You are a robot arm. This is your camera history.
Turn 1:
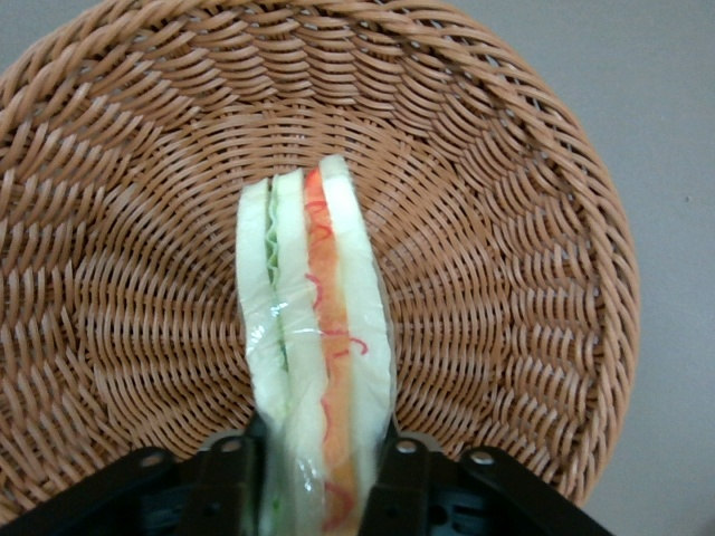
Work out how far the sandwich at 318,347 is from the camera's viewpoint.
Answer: 5.4 inches
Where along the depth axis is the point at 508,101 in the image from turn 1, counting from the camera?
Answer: 6.3 inches
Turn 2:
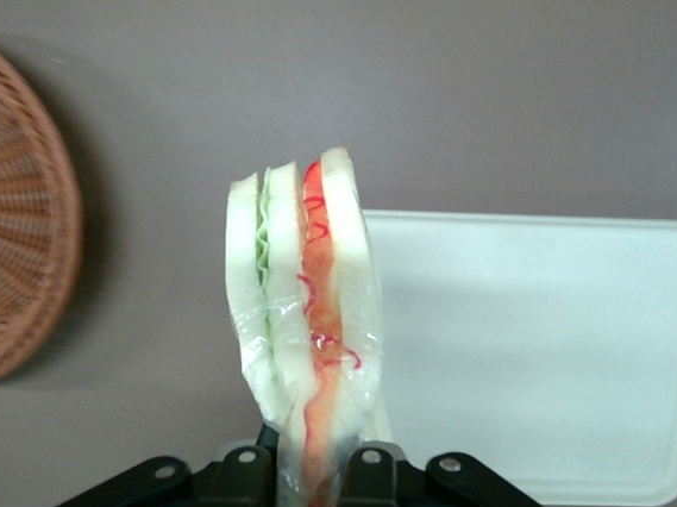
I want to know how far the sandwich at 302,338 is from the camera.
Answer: 5.4 inches
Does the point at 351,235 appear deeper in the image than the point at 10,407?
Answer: no
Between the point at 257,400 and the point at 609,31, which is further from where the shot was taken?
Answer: the point at 609,31
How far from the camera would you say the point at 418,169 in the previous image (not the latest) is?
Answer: 8.2 inches
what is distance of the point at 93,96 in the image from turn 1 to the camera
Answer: 6.7 inches
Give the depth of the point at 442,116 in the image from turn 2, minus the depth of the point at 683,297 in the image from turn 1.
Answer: 5.6 inches
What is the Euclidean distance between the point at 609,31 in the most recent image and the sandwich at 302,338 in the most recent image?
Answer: 15.1 inches
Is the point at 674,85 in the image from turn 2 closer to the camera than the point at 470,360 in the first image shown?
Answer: no
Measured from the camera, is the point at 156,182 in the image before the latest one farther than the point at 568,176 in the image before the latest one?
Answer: yes
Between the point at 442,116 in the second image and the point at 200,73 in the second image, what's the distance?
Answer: 7.8 inches
